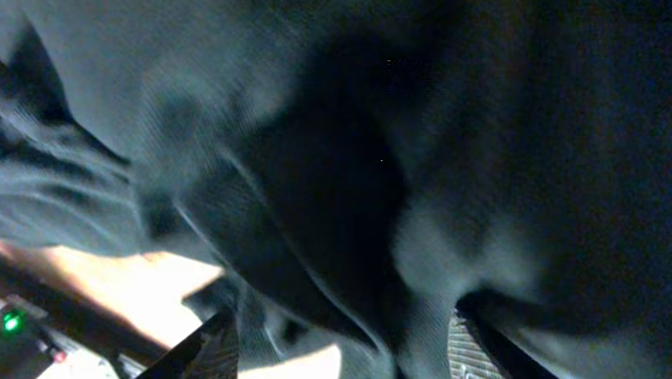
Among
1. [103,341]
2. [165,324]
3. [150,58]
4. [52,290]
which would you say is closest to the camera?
[150,58]

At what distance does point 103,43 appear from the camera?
0.121 meters

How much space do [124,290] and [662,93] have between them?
0.316 meters

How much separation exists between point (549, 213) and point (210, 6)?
0.097m

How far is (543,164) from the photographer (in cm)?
8.7

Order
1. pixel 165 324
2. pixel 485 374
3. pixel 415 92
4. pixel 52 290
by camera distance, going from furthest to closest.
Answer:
1. pixel 52 290
2. pixel 165 324
3. pixel 415 92
4. pixel 485 374

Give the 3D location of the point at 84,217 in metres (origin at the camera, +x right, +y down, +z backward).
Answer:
(-0.107, 0.012, -0.166)

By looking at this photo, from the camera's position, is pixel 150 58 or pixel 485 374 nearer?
pixel 485 374

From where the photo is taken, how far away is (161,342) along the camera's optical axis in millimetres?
308

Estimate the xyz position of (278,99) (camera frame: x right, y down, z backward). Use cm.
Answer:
(-1.5, -2.3, -9.9)

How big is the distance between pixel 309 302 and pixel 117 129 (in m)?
0.086

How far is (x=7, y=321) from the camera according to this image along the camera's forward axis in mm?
331

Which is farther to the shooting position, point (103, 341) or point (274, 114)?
point (103, 341)

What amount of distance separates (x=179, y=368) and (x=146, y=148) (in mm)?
82

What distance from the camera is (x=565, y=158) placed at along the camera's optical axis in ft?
0.280

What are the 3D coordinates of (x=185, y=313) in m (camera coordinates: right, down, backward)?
(-0.100, 0.082, -0.259)

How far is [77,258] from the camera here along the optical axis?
28.9 centimetres

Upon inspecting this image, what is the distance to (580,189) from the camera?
3.43 inches

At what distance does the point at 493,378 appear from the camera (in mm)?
67

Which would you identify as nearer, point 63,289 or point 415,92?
point 415,92

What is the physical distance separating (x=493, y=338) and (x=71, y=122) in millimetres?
149

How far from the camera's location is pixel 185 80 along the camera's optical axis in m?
0.110

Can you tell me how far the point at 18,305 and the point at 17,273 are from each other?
42 millimetres
